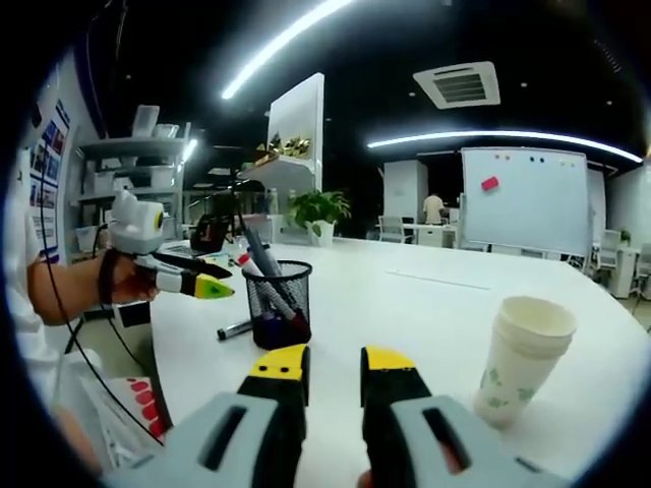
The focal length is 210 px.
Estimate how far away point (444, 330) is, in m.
0.267
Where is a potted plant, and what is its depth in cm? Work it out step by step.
Position in the image: (315, 210)
Endpoints: (292, 219), (341, 219)
Apparent size = 341 - 292 = 49 px
Physical size: about 27.1 cm
Depth = focal length * physical size / apparent size = 210 * 27.1 / 49 = 116.1 cm
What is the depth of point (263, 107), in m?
2.931
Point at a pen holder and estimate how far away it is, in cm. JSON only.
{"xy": [279, 299], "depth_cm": 22.7}
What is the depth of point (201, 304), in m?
0.349
